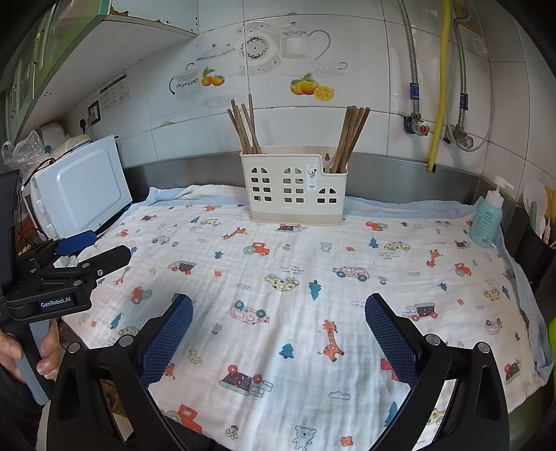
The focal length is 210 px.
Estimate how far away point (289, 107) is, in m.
0.434
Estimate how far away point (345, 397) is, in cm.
16.0
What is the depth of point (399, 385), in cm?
15.7
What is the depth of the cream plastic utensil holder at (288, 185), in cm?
39.3
